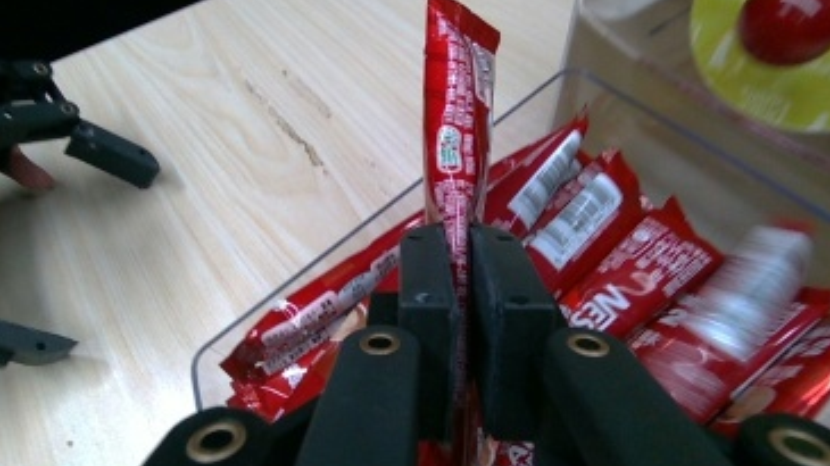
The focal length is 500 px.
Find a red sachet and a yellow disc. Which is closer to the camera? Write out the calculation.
Red sachet: pixel (662, 258), depth ≈ 14.5 cm
Yellow disc: pixel (824, 96), depth ≈ 11.1 cm
Compare the depths: 11.1 < 14.5
Closer to the camera: yellow disc
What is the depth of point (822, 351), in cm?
12.0
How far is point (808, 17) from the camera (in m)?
0.09
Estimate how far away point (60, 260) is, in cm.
24.1
